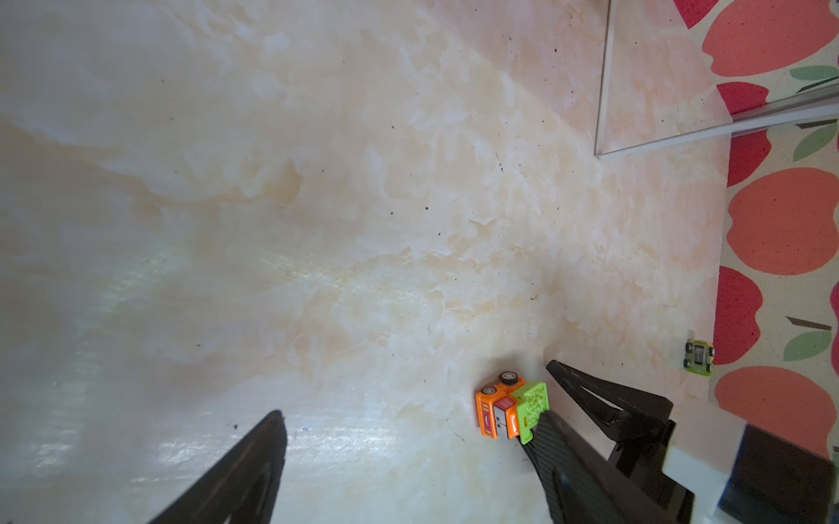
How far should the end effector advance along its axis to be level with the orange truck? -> Around 77 millimetres to go.
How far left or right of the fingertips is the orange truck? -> Something like 68 millimetres right.
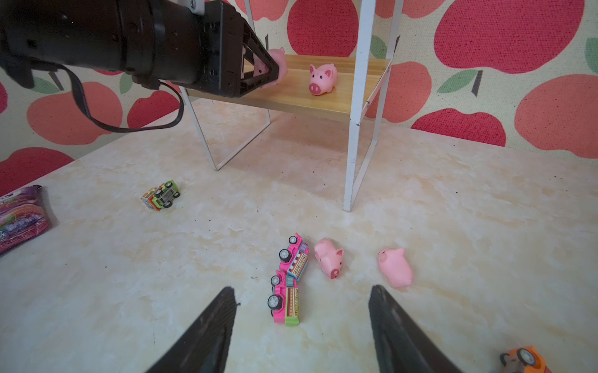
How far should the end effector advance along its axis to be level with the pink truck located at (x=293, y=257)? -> Around 134 millimetres to go.
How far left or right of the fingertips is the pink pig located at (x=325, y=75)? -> Something like 29 millimetres right.
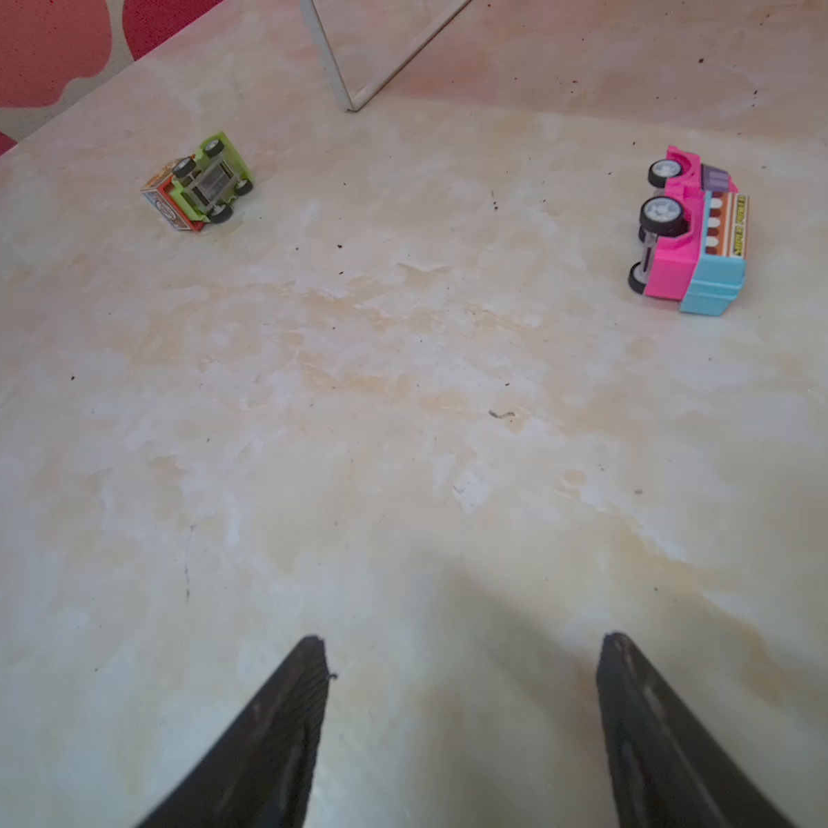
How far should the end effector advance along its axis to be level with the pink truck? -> Around 98 millimetres to go.
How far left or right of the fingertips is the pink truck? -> Something like 76 millimetres right.
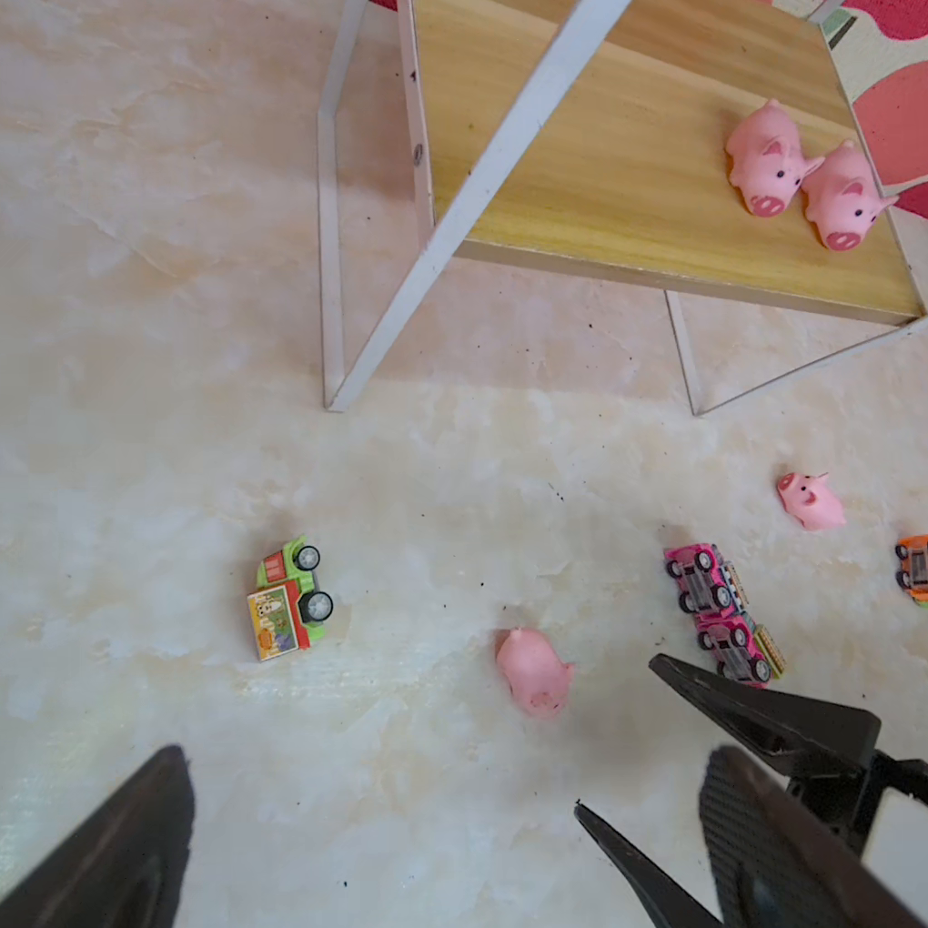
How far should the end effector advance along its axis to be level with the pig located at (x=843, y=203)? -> Around 252 millimetres to go.
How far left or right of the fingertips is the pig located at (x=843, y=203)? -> Something like 193 millimetres right.
